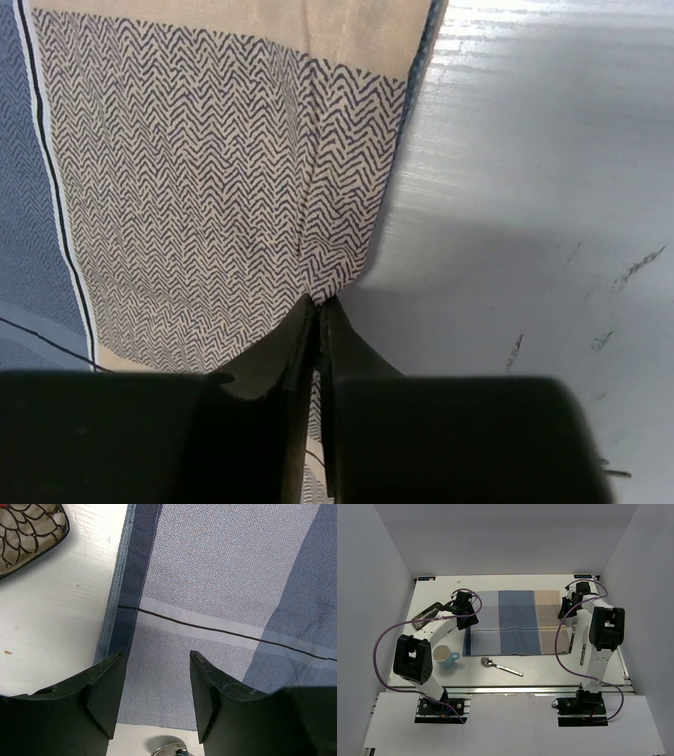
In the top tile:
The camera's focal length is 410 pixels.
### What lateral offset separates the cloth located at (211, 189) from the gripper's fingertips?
Should be 4 cm to the left.

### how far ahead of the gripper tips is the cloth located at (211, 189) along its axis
Around 3 cm to go.

